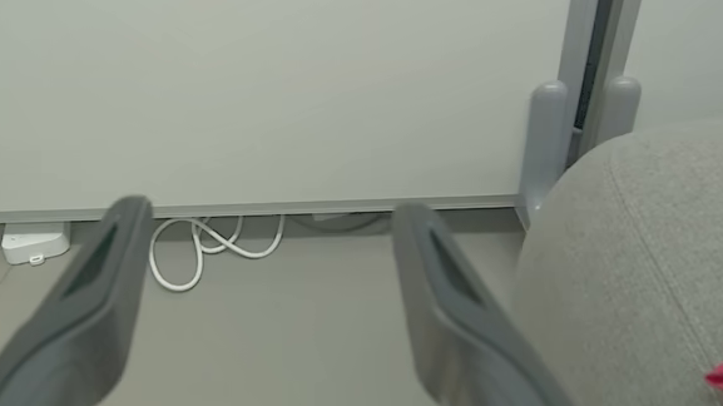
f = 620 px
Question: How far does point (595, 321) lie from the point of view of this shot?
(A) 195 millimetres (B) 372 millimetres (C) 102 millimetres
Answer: B

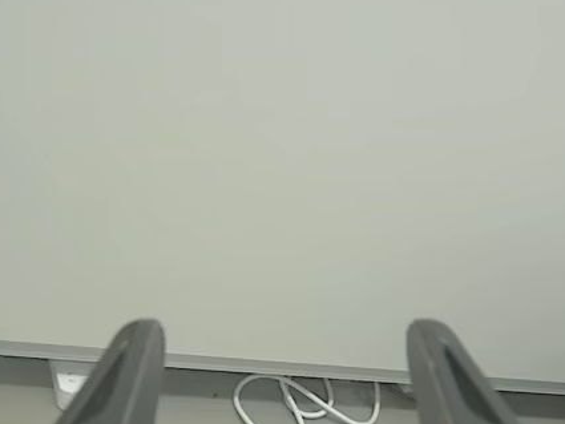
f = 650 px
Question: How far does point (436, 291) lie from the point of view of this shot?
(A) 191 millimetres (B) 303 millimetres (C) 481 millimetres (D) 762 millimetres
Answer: D

